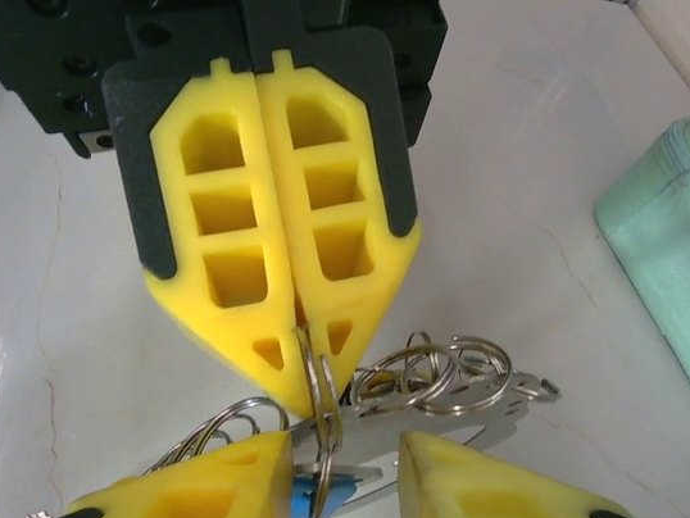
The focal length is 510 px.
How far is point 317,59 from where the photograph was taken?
0.095 meters

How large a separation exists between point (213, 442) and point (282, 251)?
194 millimetres

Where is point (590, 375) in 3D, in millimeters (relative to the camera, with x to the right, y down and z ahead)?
(165, 78, 335)

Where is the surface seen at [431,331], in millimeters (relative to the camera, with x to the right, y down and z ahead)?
(55, 47, 322)

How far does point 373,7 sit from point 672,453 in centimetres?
33.6

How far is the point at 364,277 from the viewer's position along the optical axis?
0.308 ft

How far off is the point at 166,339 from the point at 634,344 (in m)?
0.319

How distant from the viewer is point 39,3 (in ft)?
0.309

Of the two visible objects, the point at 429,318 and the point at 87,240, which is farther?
the point at 429,318

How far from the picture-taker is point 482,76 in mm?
508

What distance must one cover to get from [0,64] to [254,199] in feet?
0.198

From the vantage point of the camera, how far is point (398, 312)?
0.325m

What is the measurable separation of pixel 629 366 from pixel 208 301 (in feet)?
1.141

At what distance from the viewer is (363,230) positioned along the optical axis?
0.096 meters

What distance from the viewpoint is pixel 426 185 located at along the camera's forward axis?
398 millimetres

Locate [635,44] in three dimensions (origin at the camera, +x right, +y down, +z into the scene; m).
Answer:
(0.366, -0.271, 0.643)

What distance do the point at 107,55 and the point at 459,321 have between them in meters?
0.273

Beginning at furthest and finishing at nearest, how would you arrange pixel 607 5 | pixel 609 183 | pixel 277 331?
pixel 607 5, pixel 609 183, pixel 277 331

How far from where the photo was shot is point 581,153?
1.565ft

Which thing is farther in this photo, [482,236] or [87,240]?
[482,236]

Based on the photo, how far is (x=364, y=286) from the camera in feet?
0.307

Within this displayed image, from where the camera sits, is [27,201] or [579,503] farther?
[27,201]

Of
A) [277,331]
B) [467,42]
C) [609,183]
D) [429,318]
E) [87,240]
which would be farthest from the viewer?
[467,42]
